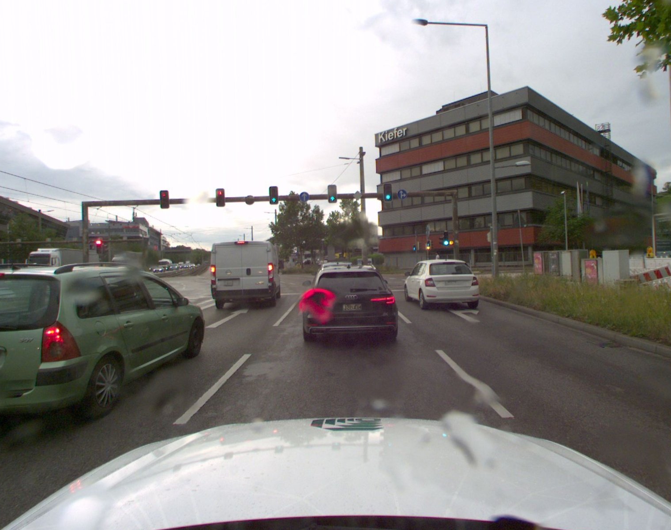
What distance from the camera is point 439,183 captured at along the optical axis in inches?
2222

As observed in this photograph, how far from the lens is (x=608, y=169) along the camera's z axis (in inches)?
2653

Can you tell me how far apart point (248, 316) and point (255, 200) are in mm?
14519

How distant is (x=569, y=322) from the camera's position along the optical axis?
9.16 m

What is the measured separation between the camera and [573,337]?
7.79 metres

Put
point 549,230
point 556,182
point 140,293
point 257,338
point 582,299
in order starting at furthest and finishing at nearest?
point 556,182 → point 549,230 → point 582,299 → point 257,338 → point 140,293

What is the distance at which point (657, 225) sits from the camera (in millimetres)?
21842

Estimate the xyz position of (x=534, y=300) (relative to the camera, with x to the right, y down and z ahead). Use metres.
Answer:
(5.44, 0.95, 11.70)

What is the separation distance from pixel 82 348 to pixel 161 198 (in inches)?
902

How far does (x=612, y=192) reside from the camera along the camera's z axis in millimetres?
67125

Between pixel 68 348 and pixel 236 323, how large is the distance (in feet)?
22.2

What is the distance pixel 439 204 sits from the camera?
185 ft

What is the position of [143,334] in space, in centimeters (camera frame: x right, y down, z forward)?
(-226, 80, 506)

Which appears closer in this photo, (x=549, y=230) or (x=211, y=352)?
(x=211, y=352)

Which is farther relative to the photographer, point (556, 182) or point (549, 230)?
point (556, 182)

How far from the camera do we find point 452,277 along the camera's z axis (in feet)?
39.9

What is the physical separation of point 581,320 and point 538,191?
4470cm

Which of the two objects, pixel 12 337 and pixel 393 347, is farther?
pixel 393 347

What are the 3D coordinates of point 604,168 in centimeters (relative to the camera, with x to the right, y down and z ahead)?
(4245, -1514, 6699)

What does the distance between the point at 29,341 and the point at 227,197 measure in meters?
22.5

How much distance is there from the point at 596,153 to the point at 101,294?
75.3 meters

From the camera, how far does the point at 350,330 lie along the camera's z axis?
24.1 feet

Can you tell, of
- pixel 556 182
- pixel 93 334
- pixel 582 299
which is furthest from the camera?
pixel 556 182
